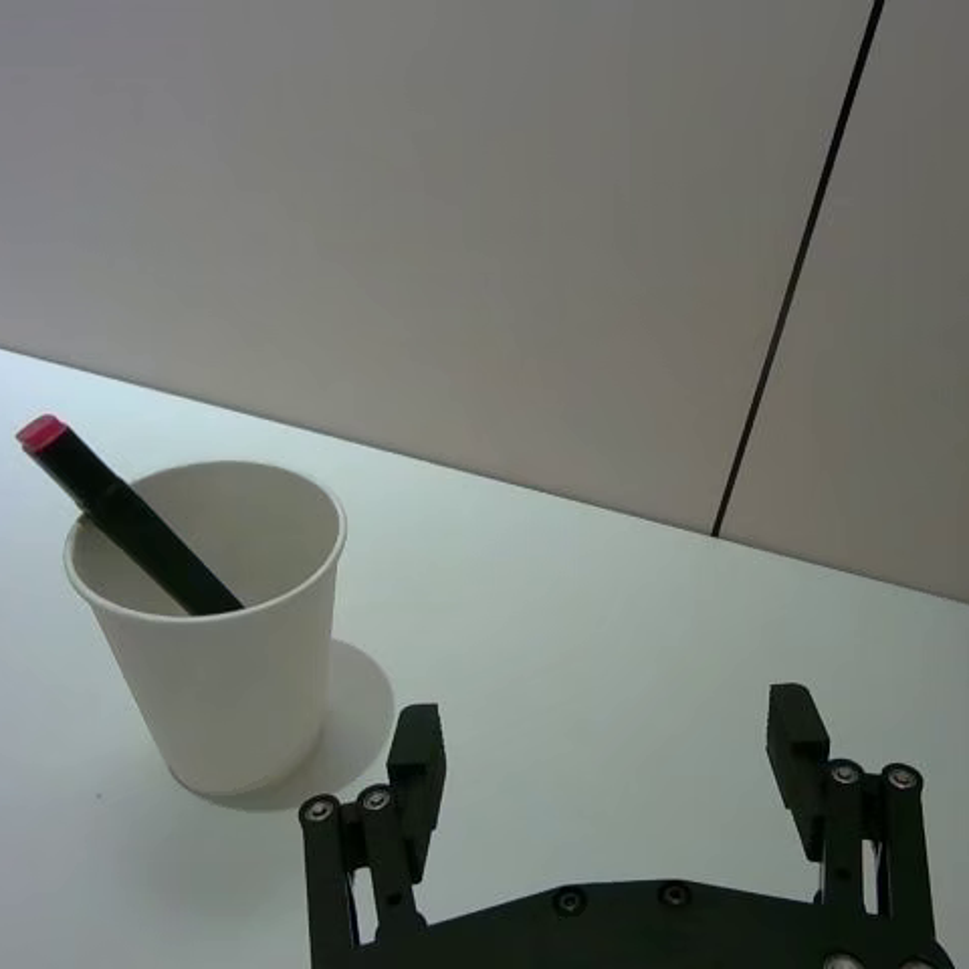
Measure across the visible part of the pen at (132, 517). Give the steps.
Real size ≈ 1.7 cm
Opposite edges: (110, 540), (146, 504)
Apparent size = √((146 − 110)² + (540 − 504)²) = 51 px
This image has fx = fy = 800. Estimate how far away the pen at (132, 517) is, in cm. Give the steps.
Distance = focal length × real size ÷ apparent size = 800 × 1.7 ÷ 51 = 26.7 cm
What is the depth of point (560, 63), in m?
0.374
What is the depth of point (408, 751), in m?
0.161
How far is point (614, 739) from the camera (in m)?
0.374
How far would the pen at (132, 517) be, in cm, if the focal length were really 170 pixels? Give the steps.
Distance = focal length × real size ÷ apparent size = 170 × 1.7 ÷ 51 = 5.7 cm
